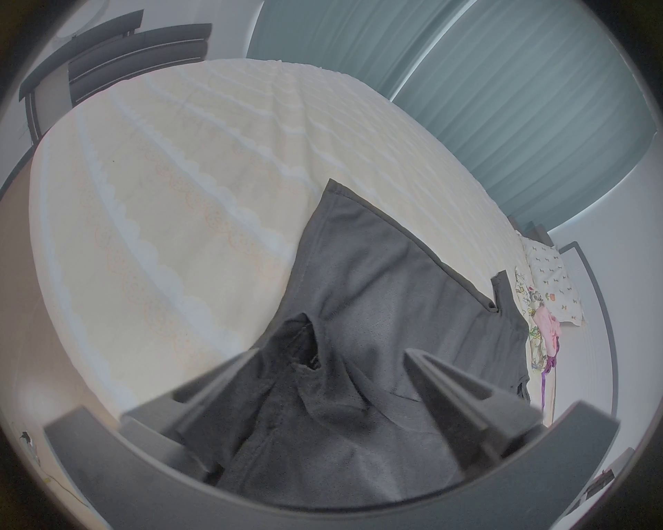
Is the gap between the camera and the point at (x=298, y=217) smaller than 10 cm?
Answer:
no
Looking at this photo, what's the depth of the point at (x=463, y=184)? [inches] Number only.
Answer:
22.6
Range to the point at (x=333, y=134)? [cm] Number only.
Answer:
25.9
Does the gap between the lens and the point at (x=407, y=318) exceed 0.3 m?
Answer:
no
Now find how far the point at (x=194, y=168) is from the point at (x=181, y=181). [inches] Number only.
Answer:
0.8
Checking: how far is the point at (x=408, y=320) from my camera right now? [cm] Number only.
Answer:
15.9
